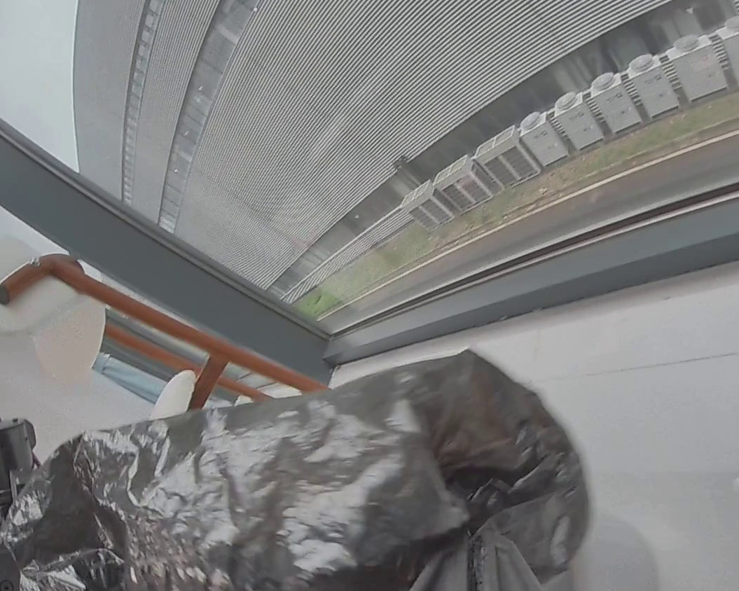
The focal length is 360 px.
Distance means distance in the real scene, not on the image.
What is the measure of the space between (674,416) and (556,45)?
464mm

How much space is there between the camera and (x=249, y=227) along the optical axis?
0.892 meters

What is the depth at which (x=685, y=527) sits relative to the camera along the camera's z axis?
229 millimetres

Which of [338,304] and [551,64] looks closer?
[551,64]

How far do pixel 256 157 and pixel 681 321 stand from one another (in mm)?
750

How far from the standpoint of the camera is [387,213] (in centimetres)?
70.3

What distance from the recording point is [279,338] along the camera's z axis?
44.93 inches

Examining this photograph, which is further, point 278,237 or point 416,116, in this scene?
point 278,237

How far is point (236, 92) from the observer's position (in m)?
0.569

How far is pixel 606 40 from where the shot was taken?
312 millimetres

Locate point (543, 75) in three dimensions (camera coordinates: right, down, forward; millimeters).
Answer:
(193, -280, 383)

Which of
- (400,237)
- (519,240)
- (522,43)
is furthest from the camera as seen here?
(400,237)

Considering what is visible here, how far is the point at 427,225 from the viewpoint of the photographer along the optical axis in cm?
69.0

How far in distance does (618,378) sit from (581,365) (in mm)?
67

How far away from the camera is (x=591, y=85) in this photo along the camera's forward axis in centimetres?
36.1

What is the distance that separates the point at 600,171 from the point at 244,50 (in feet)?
1.787

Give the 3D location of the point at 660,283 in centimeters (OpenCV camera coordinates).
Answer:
(41.0, -3.2, 41.4)

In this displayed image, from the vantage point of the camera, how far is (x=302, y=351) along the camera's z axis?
116.9 centimetres

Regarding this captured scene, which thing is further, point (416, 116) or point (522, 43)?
point (416, 116)

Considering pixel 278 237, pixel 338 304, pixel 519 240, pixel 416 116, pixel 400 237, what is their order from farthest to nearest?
pixel 338 304, pixel 278 237, pixel 400 237, pixel 519 240, pixel 416 116

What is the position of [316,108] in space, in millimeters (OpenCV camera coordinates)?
(-92, -286, 554)

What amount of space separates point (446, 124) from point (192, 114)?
0.454 m

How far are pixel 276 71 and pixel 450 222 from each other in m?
0.379
